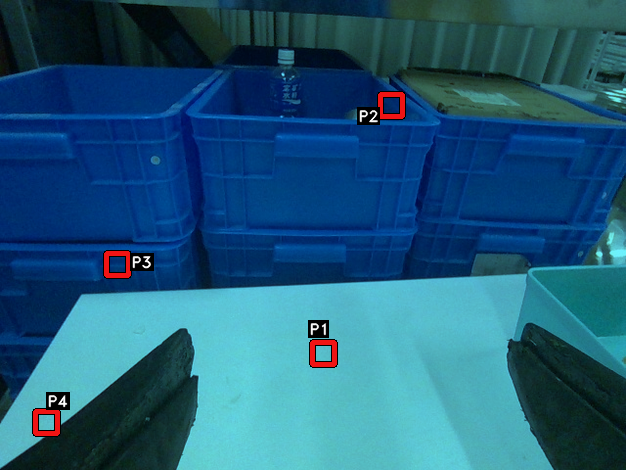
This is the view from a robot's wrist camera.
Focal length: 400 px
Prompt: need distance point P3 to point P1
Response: 291mm or so.

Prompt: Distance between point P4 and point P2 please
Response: ~636mm

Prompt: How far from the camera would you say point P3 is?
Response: That's 510mm.

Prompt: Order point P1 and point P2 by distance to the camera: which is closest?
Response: The nearer one is point P1.

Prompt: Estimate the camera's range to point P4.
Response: Somewhere near 352mm.

